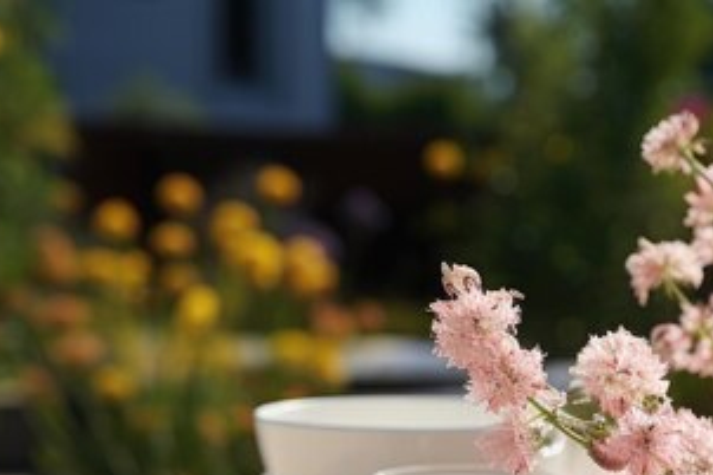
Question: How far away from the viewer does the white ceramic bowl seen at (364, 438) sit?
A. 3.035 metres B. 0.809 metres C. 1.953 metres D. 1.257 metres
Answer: D

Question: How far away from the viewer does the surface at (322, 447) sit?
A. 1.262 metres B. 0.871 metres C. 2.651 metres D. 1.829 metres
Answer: A

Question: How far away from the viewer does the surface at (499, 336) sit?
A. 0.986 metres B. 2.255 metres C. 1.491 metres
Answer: A

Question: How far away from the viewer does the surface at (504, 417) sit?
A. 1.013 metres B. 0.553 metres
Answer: A

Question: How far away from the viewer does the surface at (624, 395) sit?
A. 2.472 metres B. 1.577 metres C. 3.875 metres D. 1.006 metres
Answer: D

